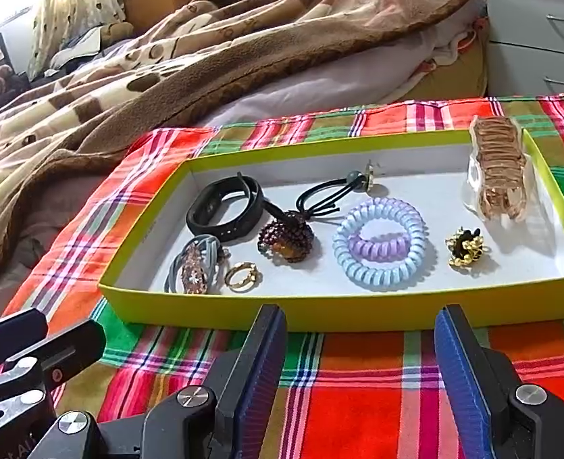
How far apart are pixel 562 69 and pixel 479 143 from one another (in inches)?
27.08

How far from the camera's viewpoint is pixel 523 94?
0.771 metres

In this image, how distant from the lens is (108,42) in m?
2.072

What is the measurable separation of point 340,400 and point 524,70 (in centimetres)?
85.6

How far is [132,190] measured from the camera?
38.1 cm

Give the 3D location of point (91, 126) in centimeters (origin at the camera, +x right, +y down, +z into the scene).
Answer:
(-33.8, -17.1, 65.6)

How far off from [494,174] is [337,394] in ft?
0.473

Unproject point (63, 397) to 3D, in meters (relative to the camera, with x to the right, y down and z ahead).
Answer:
(-0.140, 0.103, 0.219)

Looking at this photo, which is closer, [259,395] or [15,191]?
[259,395]

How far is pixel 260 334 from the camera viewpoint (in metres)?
0.105

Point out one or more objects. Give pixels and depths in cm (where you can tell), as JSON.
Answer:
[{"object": "gold brooch", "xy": [466, 249], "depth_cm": 21.1}, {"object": "black wristband", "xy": [226, 208]}, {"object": "shallow yellow-green box", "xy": [348, 316], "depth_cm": 19.7}, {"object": "gold ring", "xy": [243, 277]}, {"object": "dark beaded bracelet", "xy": [287, 240]}]

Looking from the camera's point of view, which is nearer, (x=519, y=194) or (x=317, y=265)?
(x=519, y=194)

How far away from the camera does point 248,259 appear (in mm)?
271

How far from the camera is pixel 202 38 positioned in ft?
3.322

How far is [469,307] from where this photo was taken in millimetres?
175

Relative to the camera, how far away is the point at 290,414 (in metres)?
0.179

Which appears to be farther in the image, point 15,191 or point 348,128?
point 15,191

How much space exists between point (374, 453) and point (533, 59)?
0.867m
